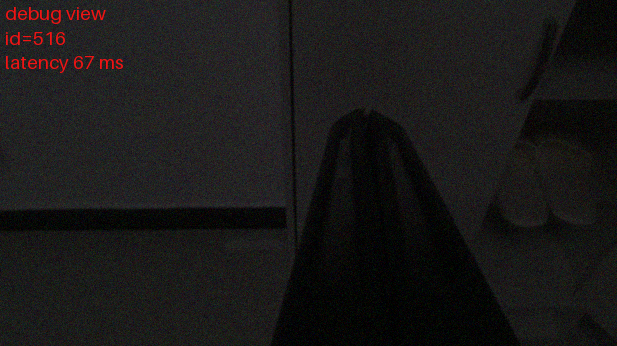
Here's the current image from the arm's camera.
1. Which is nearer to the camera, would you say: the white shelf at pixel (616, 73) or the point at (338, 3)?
the point at (338, 3)
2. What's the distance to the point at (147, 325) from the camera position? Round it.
45 in
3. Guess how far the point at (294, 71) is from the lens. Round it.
21 in
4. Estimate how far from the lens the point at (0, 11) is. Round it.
33 in
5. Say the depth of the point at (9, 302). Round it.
46 in
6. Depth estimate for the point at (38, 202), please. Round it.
48 in
